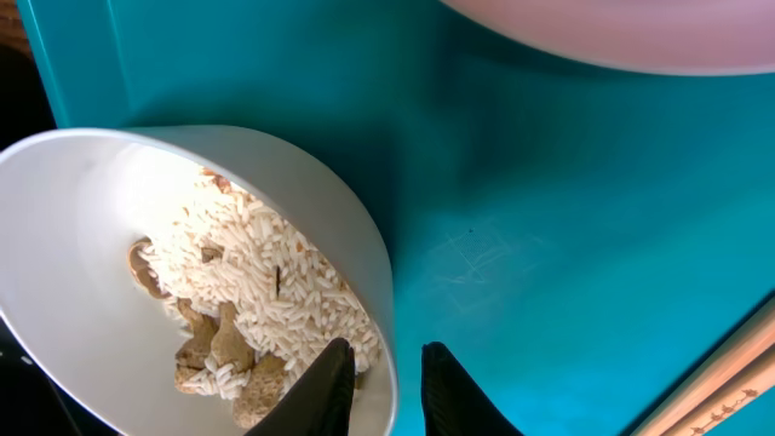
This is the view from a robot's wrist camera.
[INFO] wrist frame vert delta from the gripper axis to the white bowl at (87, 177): 33mm up
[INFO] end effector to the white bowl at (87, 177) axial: 36mm
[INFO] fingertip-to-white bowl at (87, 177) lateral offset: 86mm left
